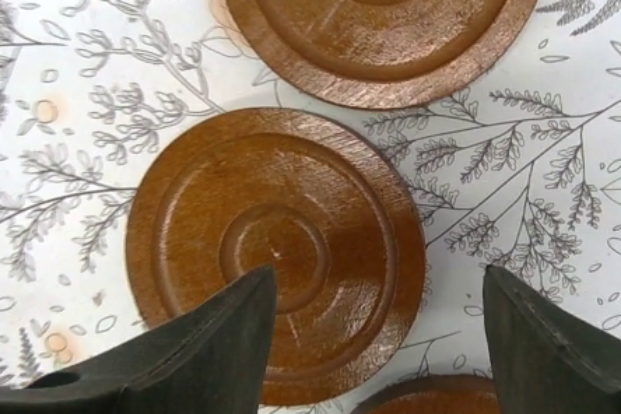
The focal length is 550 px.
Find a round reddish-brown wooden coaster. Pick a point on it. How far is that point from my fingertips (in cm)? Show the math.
Where the fingertips would meet: pixel (378, 279), depth ≈ 14.9 cm
Round reddish-brown wooden coaster: pixel (281, 189), depth ≈ 19.3 cm
Ahead = object depth - fingertip depth = 19.3 - 14.9 = 4.4 cm
Right of the fingertips ≈ -3.4 cm
Down from the fingertips ≈ -2.6 cm
Distance = sqrt(ahead^2 + right^2 + down^2) = sqrt(4.4^2 + (-3.4)^2 + (-2.6)^2) = 6.1 cm
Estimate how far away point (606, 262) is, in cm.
19.4
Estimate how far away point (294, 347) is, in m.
0.202
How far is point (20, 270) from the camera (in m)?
0.220
